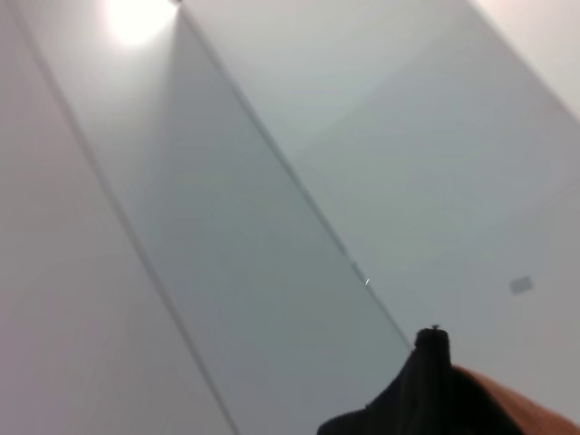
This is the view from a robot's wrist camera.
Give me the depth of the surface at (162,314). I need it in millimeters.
I'd estimate 600 mm.
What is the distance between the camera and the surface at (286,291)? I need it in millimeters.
The surface at (286,291) sits about 750 mm away.
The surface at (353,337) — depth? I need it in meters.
Close to 0.78 m.
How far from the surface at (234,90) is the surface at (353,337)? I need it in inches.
Straight line: 19 in.
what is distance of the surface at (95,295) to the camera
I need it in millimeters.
Looks like 556 mm.
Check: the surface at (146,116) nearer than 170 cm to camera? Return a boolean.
True
